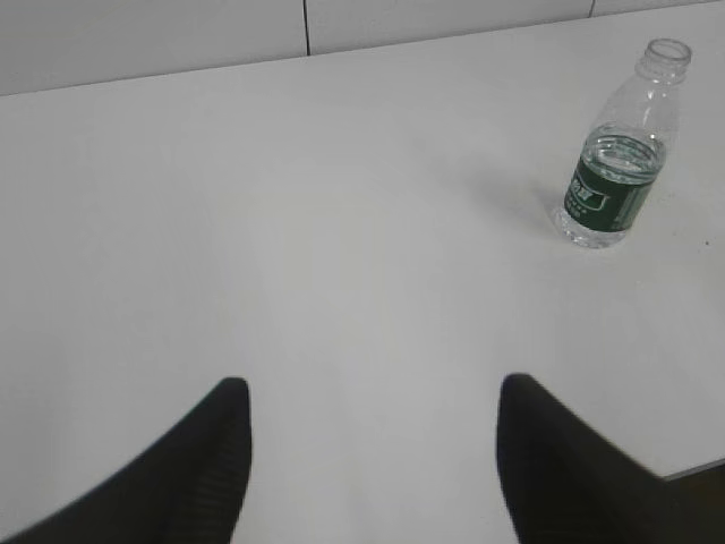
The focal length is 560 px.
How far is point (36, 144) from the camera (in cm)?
59.8
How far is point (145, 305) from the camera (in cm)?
45.1
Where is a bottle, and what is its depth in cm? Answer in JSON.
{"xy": [628, 144], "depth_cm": 42.3}
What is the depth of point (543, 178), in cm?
55.2
